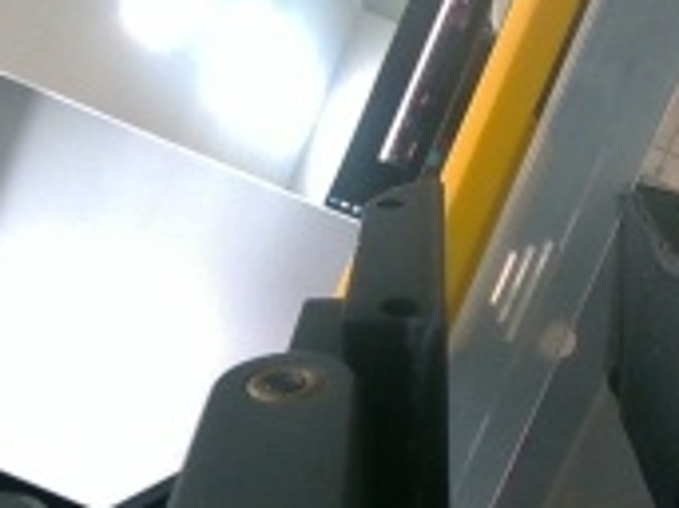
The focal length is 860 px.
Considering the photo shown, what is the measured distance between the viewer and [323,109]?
195.0 cm

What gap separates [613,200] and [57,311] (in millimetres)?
1611

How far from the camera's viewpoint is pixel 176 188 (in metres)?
1.650

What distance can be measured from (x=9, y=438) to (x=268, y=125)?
2.637 feet

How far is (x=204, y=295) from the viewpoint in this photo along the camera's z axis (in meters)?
1.622

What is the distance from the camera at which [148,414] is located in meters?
1.595

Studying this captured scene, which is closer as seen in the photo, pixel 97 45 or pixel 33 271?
pixel 33 271

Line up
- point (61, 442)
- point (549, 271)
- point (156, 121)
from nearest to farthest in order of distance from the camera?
point (549, 271), point (61, 442), point (156, 121)

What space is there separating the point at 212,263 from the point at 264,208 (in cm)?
13.9

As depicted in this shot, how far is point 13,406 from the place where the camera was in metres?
1.604

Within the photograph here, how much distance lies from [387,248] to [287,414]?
0.106 ft

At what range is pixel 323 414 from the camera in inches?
2.90

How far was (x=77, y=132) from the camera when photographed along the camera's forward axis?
166.1cm

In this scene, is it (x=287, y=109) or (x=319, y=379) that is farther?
(x=287, y=109)

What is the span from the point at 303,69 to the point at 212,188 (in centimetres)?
44.2

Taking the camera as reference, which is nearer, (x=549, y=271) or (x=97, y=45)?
(x=549, y=271)

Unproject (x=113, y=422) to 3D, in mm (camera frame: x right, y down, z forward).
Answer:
(-397, 305, 1595)

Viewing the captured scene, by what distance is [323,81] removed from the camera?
1964 mm

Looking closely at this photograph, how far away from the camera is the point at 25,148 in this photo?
165.7 centimetres

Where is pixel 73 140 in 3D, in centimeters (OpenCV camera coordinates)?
(-46.7, -19.8, 166.0)

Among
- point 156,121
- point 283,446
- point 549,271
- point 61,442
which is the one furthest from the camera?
point 156,121

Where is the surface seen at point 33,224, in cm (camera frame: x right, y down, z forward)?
(-53.3, -4.7, 163.9)

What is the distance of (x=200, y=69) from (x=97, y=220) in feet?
1.453
